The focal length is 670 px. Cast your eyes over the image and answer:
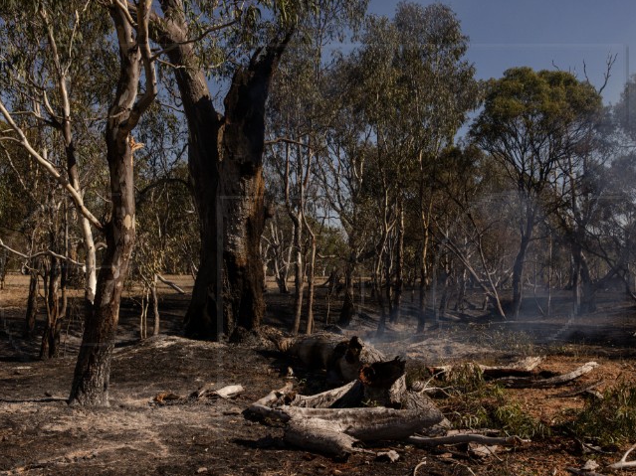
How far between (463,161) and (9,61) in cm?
1800

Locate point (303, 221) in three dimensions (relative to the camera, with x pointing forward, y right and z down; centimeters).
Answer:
(2014, -45, -50)

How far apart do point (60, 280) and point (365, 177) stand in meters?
13.3

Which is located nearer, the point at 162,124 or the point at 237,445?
the point at 237,445

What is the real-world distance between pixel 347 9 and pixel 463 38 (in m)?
5.90

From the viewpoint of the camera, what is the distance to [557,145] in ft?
74.5

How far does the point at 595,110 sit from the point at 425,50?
19.6 feet

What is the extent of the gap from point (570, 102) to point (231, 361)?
16.9 metres

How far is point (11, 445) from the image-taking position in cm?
526

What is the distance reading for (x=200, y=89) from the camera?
1200 cm

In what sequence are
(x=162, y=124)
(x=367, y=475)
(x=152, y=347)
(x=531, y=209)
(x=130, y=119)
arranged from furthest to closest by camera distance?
(x=531, y=209)
(x=162, y=124)
(x=152, y=347)
(x=130, y=119)
(x=367, y=475)

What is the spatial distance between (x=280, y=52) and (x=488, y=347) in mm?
6612

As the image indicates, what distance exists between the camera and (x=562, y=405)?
6.81m

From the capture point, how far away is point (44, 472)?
4.50 metres

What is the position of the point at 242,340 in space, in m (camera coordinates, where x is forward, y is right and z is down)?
(11.47, -1.29, 1.75)

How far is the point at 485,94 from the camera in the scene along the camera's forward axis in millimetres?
22924

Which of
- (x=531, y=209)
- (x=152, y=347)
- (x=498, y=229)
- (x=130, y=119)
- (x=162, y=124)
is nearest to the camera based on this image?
(x=130, y=119)

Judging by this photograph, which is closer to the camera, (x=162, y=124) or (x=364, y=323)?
(x=162, y=124)

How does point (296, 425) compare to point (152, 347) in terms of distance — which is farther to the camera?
point (152, 347)

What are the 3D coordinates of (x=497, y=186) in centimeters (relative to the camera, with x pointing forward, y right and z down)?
(2874, 761, -220)

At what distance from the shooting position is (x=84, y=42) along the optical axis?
41.5 ft

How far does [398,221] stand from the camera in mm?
23730

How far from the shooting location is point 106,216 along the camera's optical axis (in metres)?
14.6
